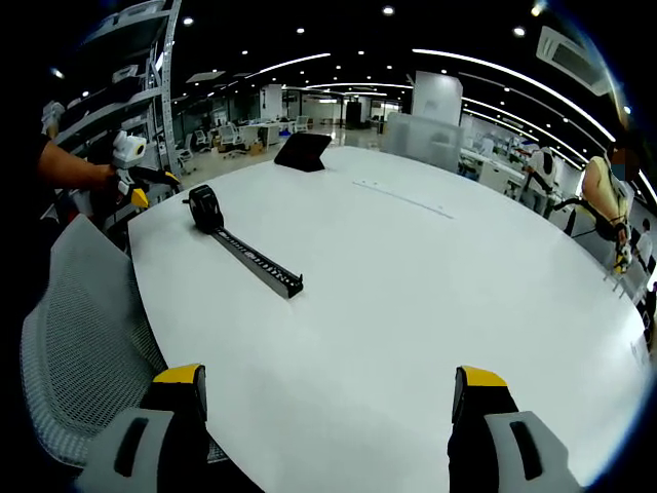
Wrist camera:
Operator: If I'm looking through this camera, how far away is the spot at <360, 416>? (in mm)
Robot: 151 mm
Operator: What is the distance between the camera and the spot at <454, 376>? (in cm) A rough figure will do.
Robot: 17 cm
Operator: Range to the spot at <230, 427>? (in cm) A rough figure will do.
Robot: 13 cm
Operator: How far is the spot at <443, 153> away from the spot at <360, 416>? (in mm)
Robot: 1264 mm
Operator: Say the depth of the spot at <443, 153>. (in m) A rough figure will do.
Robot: 0.99 m
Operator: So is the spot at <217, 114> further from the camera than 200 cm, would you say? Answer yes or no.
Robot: yes
